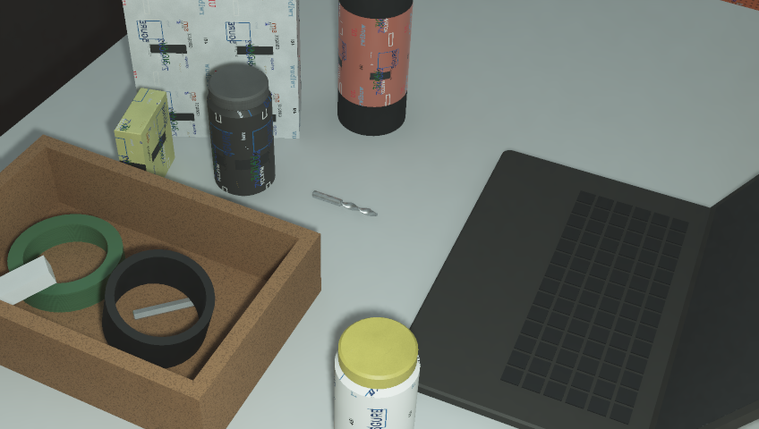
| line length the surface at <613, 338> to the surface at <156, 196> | 43.5 cm |
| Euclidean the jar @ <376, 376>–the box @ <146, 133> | 39.5 cm |
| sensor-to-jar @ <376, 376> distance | 73.6 cm |
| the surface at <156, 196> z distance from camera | 96.1 cm |
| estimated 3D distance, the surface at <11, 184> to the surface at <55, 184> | 6.7 cm |
